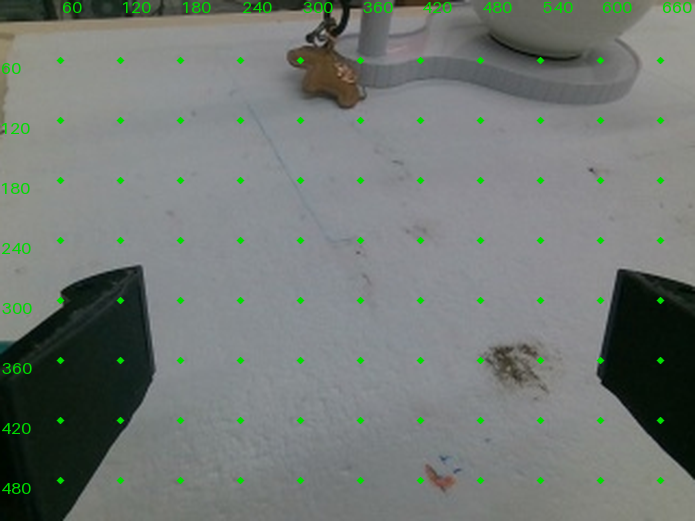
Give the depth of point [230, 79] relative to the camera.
30.6 cm.

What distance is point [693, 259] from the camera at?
22.9 cm.

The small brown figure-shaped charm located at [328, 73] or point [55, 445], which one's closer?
Point [55, 445].

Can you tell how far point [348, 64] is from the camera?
31.4 cm.

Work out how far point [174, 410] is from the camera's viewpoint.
14.6 cm.

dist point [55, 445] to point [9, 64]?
32.6 cm.

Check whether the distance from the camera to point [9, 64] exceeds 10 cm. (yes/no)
Yes.

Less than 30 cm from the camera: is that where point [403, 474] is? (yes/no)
Yes.

